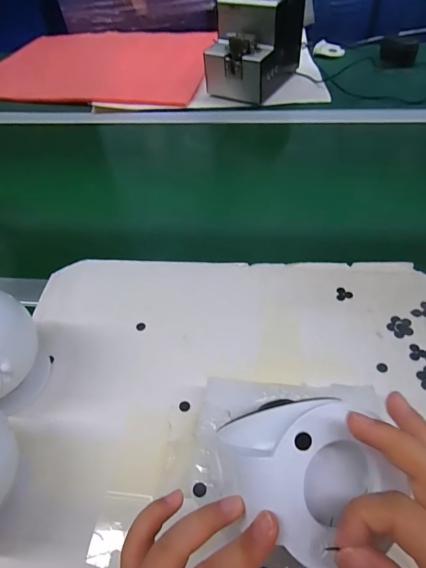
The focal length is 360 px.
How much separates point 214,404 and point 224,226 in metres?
1.149

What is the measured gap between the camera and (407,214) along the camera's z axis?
1.015 m

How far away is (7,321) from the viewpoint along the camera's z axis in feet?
1.019

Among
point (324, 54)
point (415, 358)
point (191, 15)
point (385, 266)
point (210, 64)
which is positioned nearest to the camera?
point (415, 358)

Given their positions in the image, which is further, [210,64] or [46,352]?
[210,64]

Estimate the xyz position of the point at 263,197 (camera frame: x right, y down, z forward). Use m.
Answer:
(0.183, -0.306, 1.311)

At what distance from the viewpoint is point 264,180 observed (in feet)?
4.235

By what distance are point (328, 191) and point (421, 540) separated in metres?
1.151

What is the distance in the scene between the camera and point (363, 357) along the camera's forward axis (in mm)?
360

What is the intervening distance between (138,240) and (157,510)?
4.289 feet

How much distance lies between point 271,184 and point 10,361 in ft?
3.727

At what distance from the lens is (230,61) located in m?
0.707

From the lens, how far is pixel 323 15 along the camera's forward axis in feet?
3.203

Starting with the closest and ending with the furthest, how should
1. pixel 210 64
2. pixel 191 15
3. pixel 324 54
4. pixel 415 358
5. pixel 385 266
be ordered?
pixel 415 358, pixel 385 266, pixel 210 64, pixel 324 54, pixel 191 15

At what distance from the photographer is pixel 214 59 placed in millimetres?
725

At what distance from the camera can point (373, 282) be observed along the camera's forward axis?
412 mm

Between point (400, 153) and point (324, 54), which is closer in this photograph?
point (324, 54)

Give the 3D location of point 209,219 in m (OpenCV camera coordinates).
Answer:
(-0.012, -0.245, 1.407)

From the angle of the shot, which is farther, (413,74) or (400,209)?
(400,209)

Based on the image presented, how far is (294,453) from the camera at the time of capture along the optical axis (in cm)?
18.3

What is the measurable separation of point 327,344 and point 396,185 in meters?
0.852

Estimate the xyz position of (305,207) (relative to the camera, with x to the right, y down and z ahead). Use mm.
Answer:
(316, -259, 1237)

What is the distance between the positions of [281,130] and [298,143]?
2.82 inches
